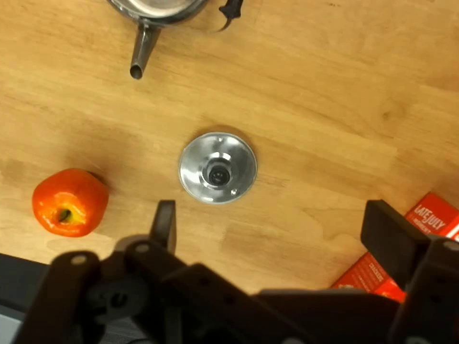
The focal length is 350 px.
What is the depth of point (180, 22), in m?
0.32
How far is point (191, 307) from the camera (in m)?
0.09
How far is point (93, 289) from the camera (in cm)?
10.0
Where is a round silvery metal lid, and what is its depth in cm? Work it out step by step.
Position in the image: (217, 166)
Endpoints: (179, 167), (256, 167)
Apparent span = 256 - 179 = 77 px
Physical span ≈ 9.4 cm
Distance from the camera = focal length · physical span / apparent span = 350 · 9.4 / 77 = 42.7 cm
